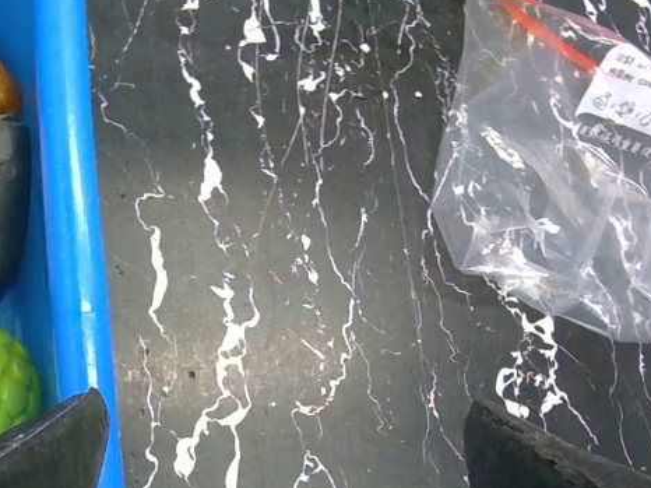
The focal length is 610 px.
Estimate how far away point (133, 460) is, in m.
0.31
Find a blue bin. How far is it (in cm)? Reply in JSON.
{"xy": [46, 70], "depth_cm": 21.0}
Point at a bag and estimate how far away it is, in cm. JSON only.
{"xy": [586, 199], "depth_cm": 45.3}
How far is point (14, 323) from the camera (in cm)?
29.2
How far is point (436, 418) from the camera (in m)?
0.38
